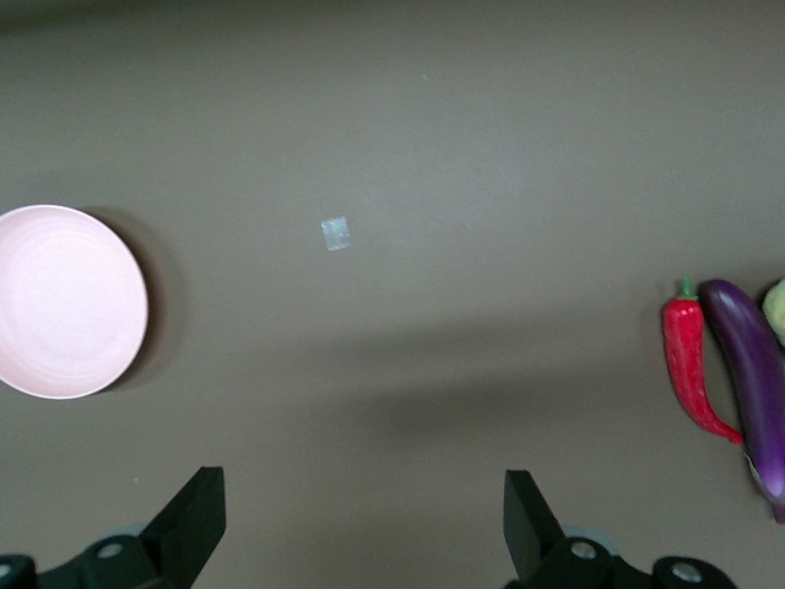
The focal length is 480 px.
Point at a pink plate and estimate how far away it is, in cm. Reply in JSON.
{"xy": [71, 282], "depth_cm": 49.7}
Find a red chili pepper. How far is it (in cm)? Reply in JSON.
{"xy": [682, 315], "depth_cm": 44.1}
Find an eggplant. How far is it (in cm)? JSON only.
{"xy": [742, 331], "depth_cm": 43.6}
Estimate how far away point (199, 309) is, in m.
0.50
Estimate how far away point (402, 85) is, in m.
0.46
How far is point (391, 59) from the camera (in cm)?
45.9
